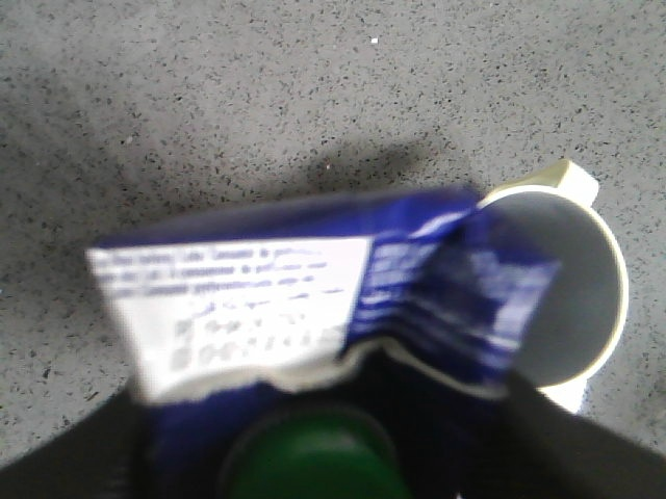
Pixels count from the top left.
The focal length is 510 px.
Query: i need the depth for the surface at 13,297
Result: That's 10.4 in.
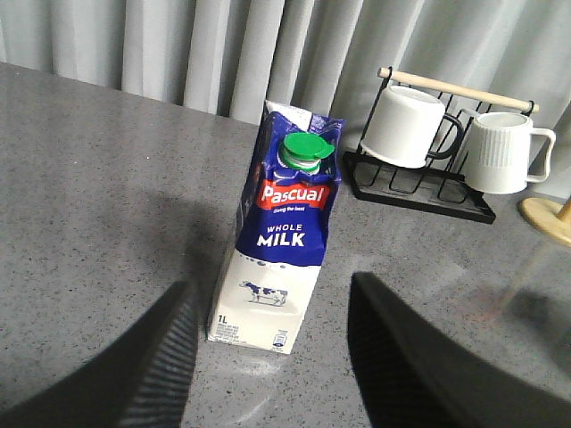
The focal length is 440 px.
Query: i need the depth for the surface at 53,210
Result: That's 18.3 in.
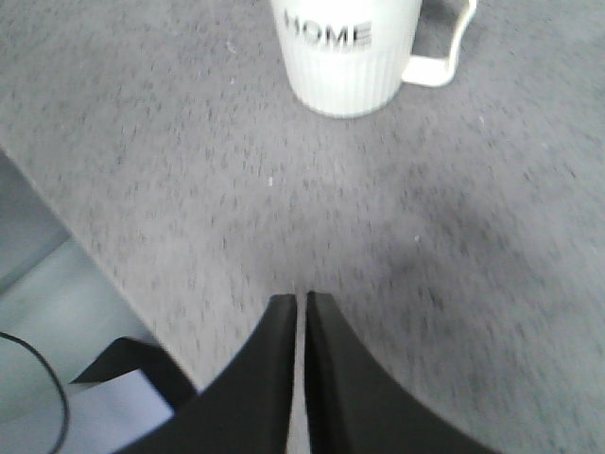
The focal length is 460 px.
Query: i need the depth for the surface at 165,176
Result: That's 11.5 in.
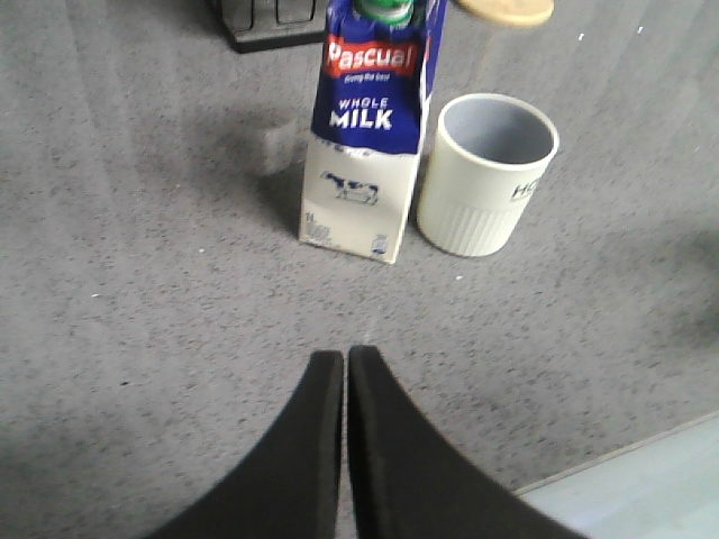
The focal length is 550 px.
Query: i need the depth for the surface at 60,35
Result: That's 22.0 in.
